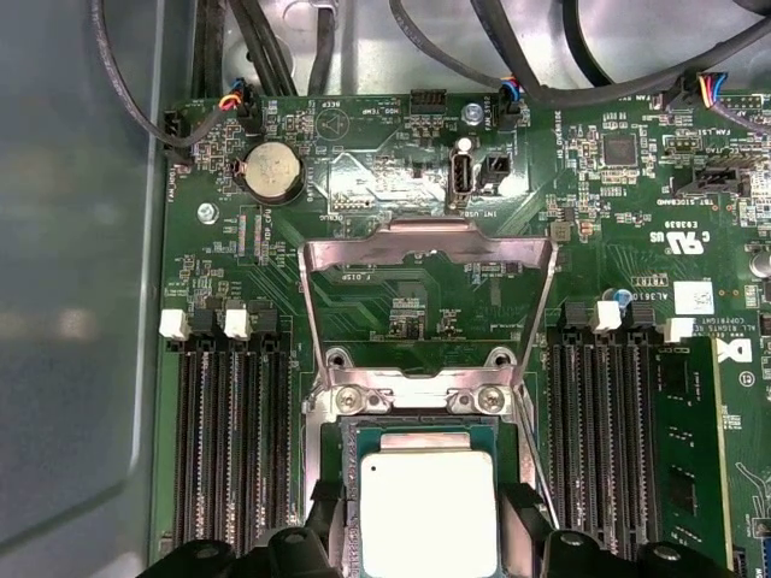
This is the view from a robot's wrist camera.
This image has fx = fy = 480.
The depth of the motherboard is 155 mm.
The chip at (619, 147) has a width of 12 mm.
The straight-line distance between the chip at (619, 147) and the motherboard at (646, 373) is 79 mm.
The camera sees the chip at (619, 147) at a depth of 168 mm.
